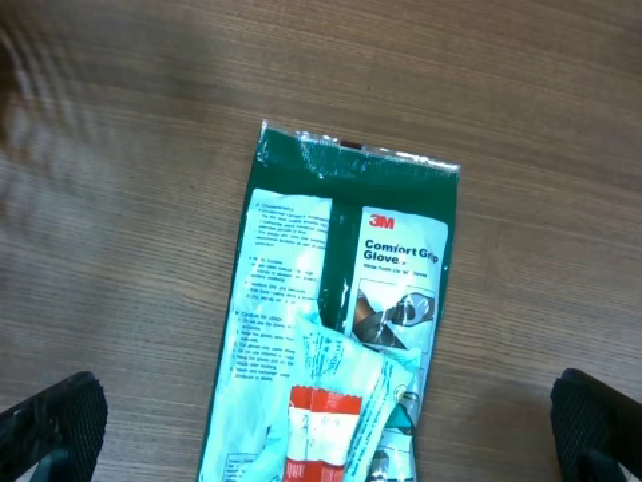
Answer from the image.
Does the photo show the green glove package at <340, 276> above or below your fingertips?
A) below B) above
B
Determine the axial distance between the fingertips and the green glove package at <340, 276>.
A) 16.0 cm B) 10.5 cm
A
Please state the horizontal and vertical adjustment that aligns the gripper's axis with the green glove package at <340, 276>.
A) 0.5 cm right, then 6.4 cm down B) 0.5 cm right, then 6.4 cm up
A
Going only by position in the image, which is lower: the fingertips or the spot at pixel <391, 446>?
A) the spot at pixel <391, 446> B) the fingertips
A
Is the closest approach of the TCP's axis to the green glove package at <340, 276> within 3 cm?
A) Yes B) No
B
